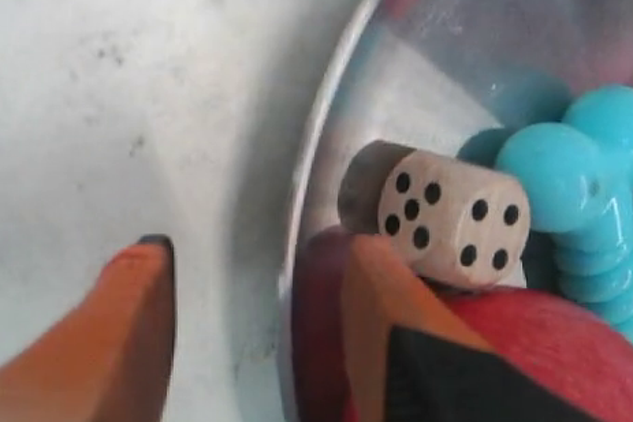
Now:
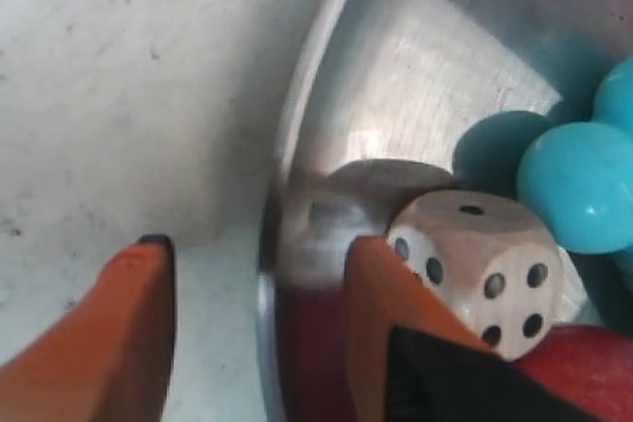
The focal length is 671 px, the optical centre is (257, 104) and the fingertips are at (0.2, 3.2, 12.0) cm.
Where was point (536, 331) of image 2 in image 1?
[502, 265]
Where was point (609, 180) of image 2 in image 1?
[575, 162]
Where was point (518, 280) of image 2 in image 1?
[497, 212]
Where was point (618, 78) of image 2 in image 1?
[584, 104]
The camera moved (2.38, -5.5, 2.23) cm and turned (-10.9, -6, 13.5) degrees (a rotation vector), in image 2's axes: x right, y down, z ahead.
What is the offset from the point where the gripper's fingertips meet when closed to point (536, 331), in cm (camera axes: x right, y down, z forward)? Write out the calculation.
In image 1: (502, 265)
Lens distortion: small
Without the rotation = (502, 265) rotated by (10.9, 6, -13.5) degrees = (596, 69)
Parallax in y = 69 - 331 = -262 px
Pixels from centre = 69 - 104 = -35 px
Depth = (focal length × move down - pixels from centre × move ahead) / parallax = (671 × (-5.5) - (-35) × 2.23) / (-262) = (-3690.5 - (-78.05)) / (-262) = -3612.45 / (-262) = 13.8 cm
Right of the camera = (x - centre x) × depth / focal length = (536 - 257) × 13.8 / 671 = 5.7 cm
Down from the camera = (y - centre y) × depth / focal length = (331 - 104) × 13.8 / 671 = 4.7 cm
Offset = (right, down, depth) - fingertips = (5.7, 4.7, 13.8) - (0.2, 3.2, 12.0) = (5.5, 1.5, 1.8) cm
Between the fingers? no
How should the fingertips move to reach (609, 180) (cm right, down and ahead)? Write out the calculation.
In image 1: (575, 162)
Lens distortion: small
Without the rotation = (575, 162) rotated by (10.9, 6, -13.5) degrees = (660, -56)
Parallax in y = -56 - 180 = -236 px
Pixels from centre = -56 - 104 = -160 px
Depth = (focal length × move down - pixels from centre × move ahead) / parallax = (671 × (-5.5) - (-160) × 2.23) / (-236) = (-3690.5 - (-356.8)) / (-236) = -3333.7 / (-236) = 14.1 cm
Right of the camera = (x - centre x) × depth / focal length = (609 - 257) × 14.1 / 671 = 7.4 cm
Down from the camera = (y - centre y) × depth / focal length = (180 - 104) × 14.1 / 671 = 1.6 cm
Offset = (right, down, depth) - fingertips = (7.4, 1.6, 14.1) - (0.2, 3.2, 12.0) = (7.2, -1.6, 2.1) cm
Between the fingers? no
